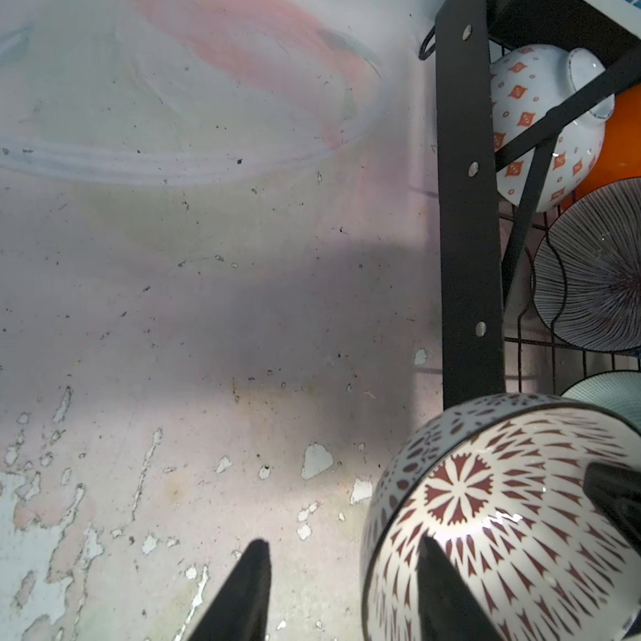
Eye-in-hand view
Prompt: Checking alignment with the brown-and-white patterned bowl located at (481, 485): does the arm go left or right?
1: left
2: right
Response: 2: right

Prompt: Approach-axis distance from fingertips to the brown-and-white patterned bowl located at (481, 485), please. No need to be exact.
Response: 6 cm.

